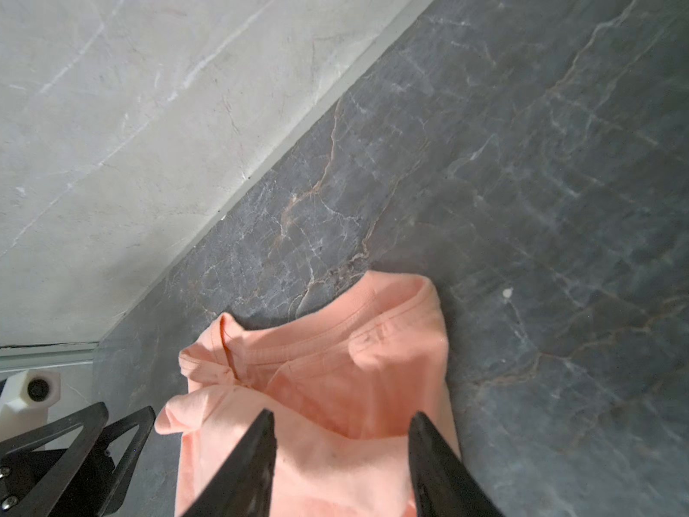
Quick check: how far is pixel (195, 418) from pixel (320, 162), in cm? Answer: around 19.4 centimeters
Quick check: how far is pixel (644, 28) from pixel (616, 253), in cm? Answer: around 8.1 centimeters
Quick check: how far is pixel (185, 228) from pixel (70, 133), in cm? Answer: around 14.8 centimeters
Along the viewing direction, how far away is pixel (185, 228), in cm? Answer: around 35.0 centimeters
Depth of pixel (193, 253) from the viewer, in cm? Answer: around 32.3 centimeters
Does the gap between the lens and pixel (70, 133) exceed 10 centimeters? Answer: yes
